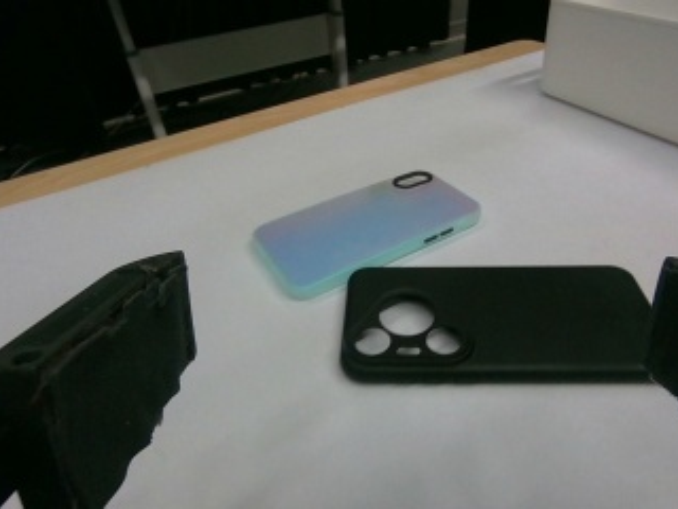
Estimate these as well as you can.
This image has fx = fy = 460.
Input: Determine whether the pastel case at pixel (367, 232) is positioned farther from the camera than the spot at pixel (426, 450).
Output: yes
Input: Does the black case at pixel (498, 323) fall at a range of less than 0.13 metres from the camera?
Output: no
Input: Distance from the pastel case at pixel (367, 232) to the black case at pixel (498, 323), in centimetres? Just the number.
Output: 10.7
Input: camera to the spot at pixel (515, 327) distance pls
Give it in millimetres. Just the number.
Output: 228
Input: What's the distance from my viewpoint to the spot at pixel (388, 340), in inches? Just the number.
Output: 9.2
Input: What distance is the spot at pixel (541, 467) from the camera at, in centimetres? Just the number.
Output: 18.4
